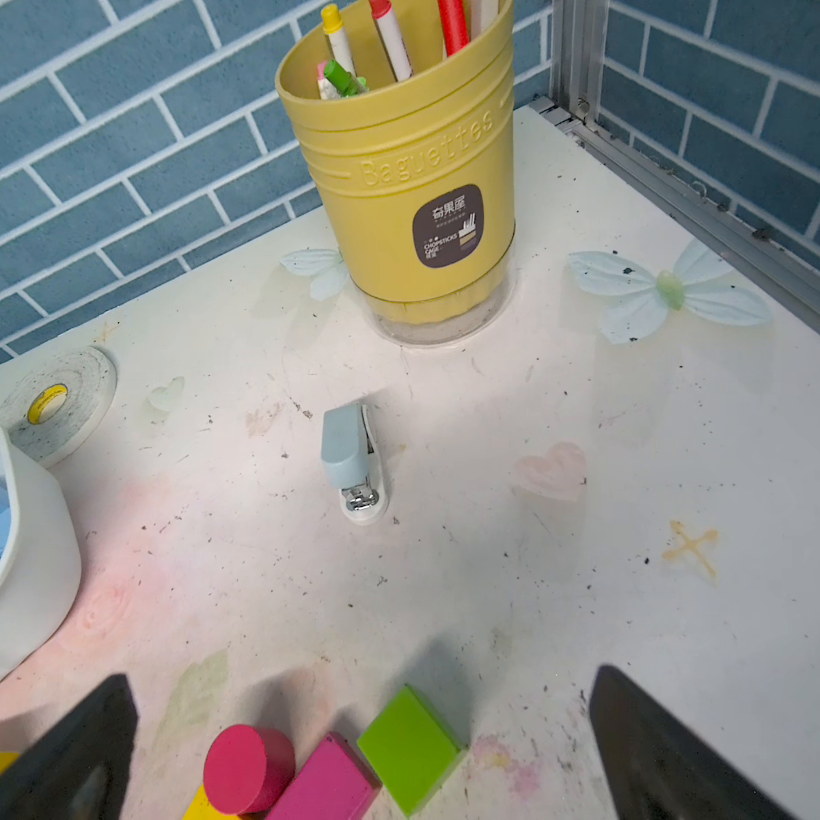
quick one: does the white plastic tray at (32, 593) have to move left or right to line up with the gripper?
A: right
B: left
A
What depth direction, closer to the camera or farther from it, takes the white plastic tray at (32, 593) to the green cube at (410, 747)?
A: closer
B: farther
A
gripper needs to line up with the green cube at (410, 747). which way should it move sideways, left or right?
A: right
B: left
A
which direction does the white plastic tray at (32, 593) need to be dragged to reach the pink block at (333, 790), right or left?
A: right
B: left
A
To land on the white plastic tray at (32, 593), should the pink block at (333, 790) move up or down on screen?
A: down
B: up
B
